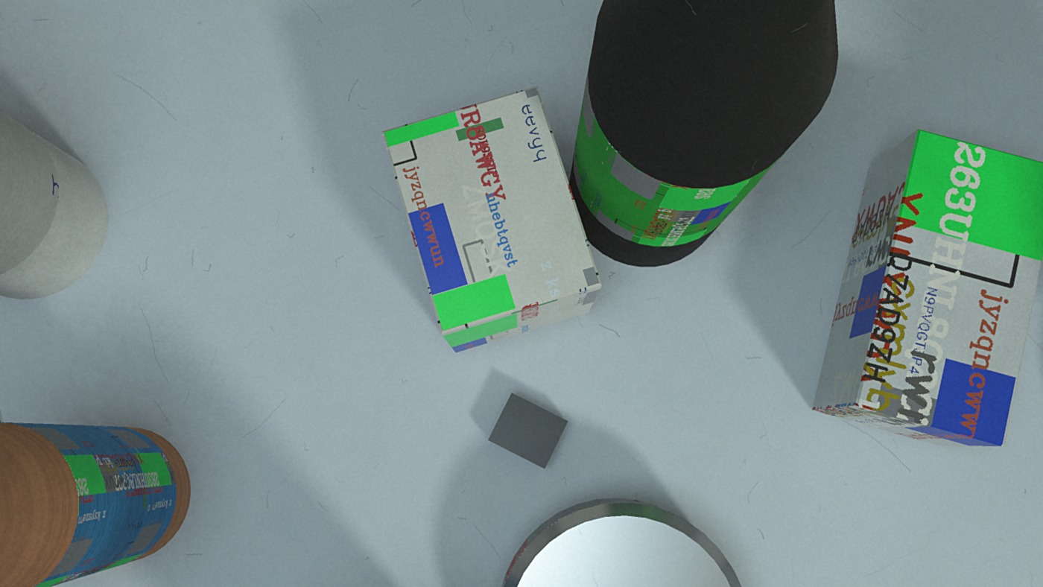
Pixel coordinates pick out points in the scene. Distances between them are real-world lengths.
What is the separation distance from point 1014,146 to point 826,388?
126 mm

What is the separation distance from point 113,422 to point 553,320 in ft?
0.56

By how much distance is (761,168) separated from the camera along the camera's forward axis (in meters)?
0.25

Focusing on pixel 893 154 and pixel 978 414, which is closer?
pixel 978 414

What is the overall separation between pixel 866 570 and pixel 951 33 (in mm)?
213

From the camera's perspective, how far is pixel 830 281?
36.4 cm

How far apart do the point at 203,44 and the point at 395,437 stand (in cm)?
17.4

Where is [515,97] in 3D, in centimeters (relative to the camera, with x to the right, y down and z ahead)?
(-0.2, -6.3, 30.8)

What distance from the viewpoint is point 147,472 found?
12.44 inches

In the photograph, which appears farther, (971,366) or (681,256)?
(681,256)

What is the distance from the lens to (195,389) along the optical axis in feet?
1.18

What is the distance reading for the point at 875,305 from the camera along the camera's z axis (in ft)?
1.04

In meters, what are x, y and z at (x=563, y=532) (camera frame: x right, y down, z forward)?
(0.014, 0.079, 0.316)

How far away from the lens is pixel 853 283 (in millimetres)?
348

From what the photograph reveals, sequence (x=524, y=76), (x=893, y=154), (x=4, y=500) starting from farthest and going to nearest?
(x=524, y=76) → (x=893, y=154) → (x=4, y=500)

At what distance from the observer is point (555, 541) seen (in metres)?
0.32

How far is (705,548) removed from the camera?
316 millimetres

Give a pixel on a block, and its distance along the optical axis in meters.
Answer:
(527, 430), 0.346 meters
